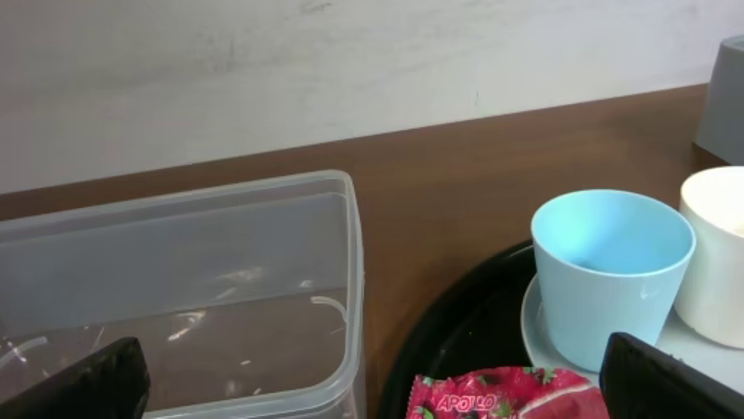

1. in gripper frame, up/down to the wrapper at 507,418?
down 130 mm
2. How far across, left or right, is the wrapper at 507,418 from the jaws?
right 65 mm
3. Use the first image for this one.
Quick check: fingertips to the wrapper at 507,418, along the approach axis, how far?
~89 mm
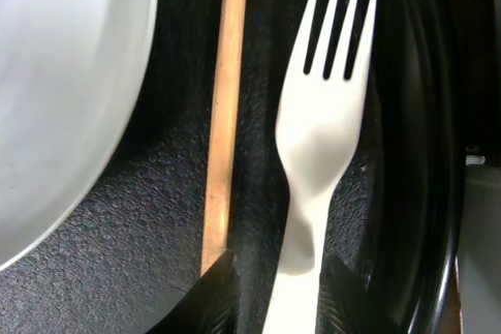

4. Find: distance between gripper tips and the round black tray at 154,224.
~44 mm
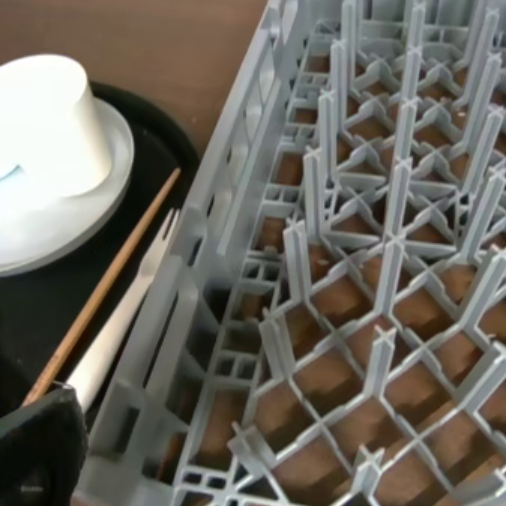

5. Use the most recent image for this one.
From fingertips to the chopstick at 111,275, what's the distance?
~284 mm
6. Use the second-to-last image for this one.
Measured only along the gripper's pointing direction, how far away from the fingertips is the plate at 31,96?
~25 mm
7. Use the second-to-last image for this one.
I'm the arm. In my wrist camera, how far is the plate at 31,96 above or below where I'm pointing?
up 43 mm
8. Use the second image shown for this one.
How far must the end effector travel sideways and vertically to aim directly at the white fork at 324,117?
right 15 mm; up 37 mm
